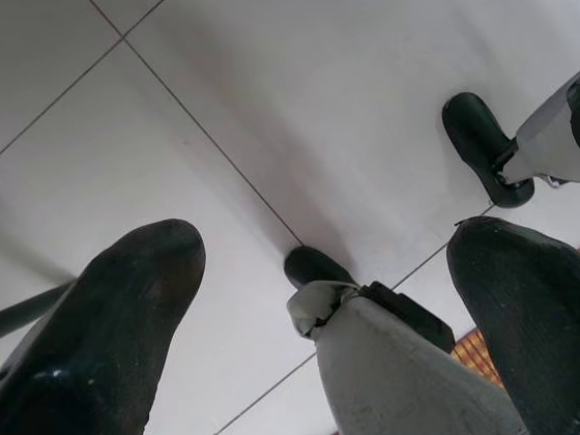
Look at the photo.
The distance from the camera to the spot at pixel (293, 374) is 0.664 m.
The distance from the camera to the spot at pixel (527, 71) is 0.641 m.
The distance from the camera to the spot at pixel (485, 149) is 0.617 m.
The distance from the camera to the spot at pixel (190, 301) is 0.100 m.
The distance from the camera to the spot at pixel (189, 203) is 0.645 m.
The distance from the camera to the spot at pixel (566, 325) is 0.064 m.
